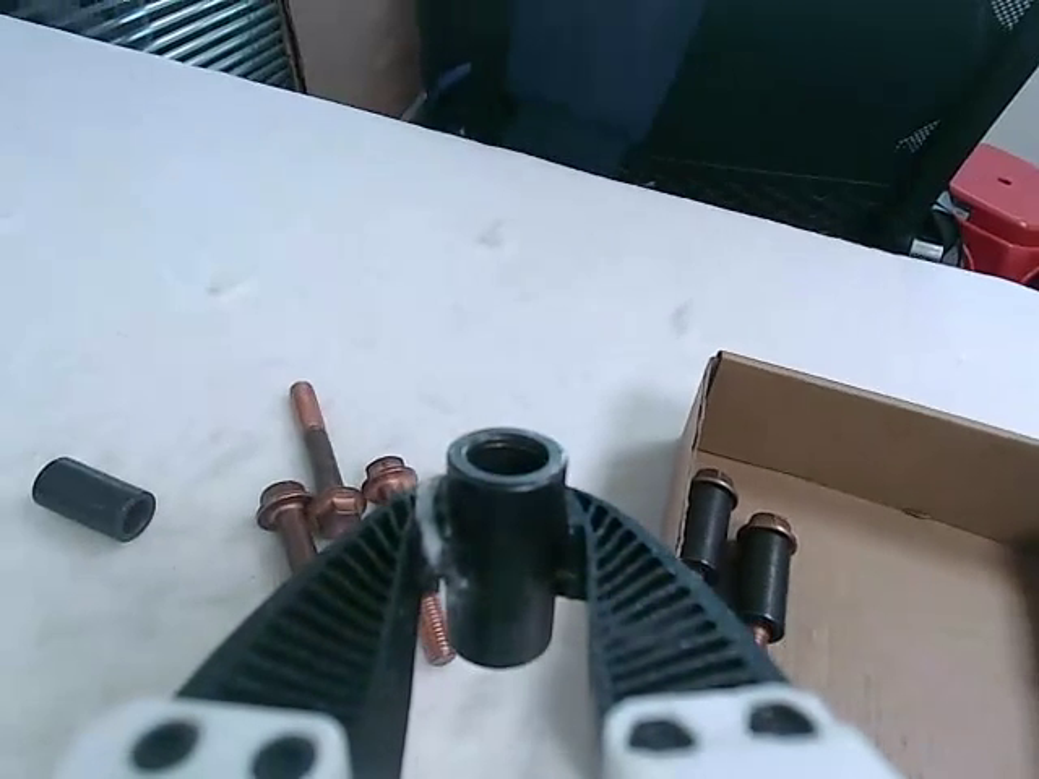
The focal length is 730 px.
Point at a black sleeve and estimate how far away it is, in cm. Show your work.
Pixel: (505, 560)
Opposite edges: (490, 667), (504, 429)
Size in pixels = √((504 − 490)² + (667 − 429)²) = 238 px
True size ≈ 4.0 cm
Depth = focal length × true size ÷ size in pixels = 730 × 4.0 ÷ 238 = 12.3 cm
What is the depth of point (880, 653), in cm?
26.0
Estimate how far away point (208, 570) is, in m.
0.250
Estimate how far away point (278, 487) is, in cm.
25.9
